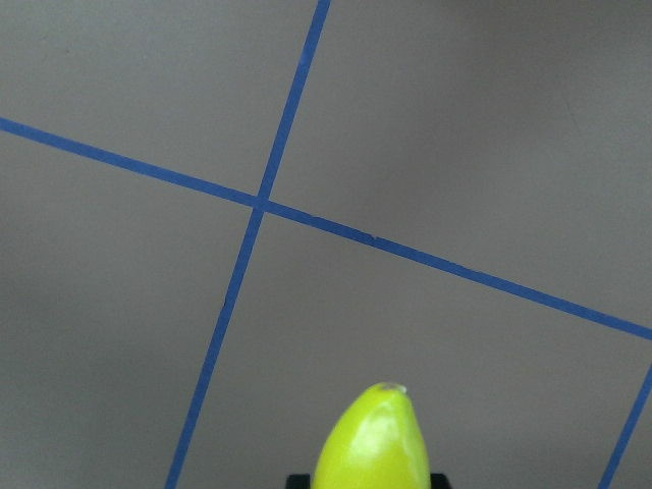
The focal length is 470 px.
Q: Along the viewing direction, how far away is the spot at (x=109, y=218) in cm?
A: 40.3 cm.
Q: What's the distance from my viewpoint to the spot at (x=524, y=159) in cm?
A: 41.0 cm.
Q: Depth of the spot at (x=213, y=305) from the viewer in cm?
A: 41.7 cm.
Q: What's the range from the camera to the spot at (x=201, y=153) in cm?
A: 39.9 cm.
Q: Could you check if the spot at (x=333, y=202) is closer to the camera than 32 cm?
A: No.
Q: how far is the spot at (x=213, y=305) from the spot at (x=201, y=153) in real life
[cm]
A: 13.3 cm.
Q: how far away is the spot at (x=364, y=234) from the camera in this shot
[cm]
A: 41.3 cm.
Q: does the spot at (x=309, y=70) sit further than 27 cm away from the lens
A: Yes.
